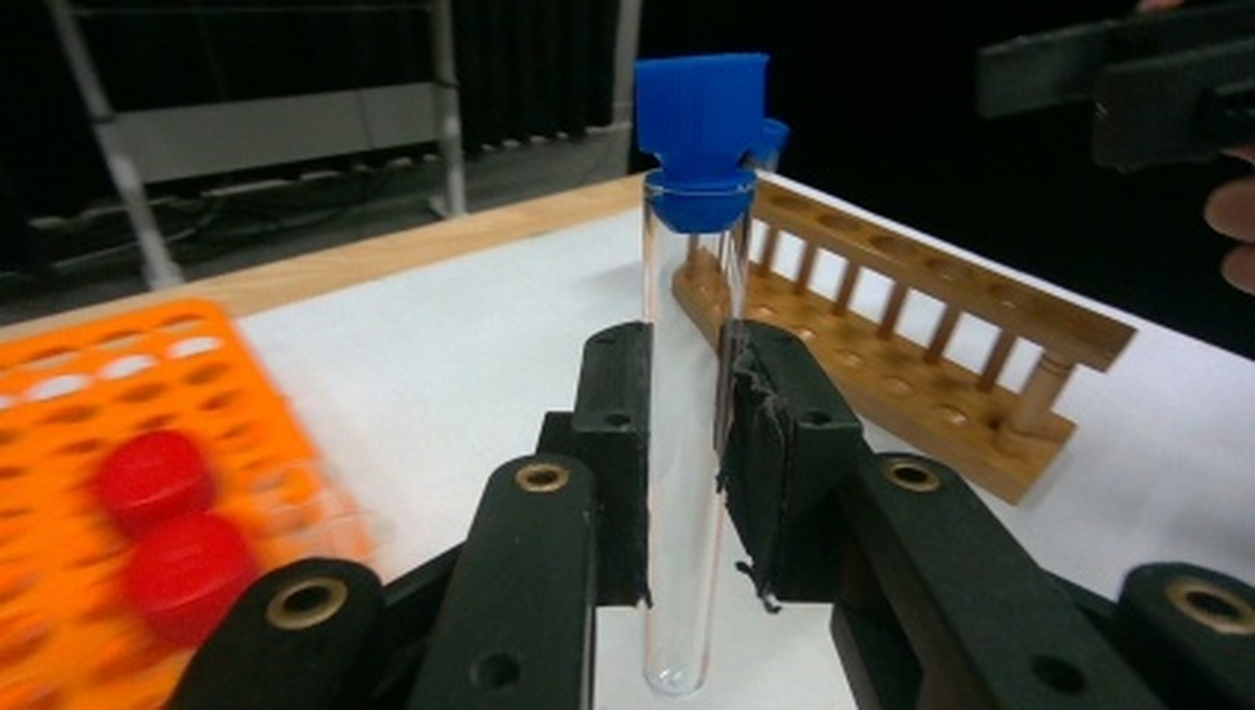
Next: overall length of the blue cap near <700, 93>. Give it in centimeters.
1.8 cm.
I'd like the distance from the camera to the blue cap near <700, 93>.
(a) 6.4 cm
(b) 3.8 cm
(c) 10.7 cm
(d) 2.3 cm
a
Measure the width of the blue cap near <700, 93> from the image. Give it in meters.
0.012 m.
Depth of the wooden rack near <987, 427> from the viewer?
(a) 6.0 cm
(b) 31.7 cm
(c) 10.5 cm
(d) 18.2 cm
b
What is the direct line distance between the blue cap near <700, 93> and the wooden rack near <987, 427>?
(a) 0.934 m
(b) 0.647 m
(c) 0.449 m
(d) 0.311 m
d
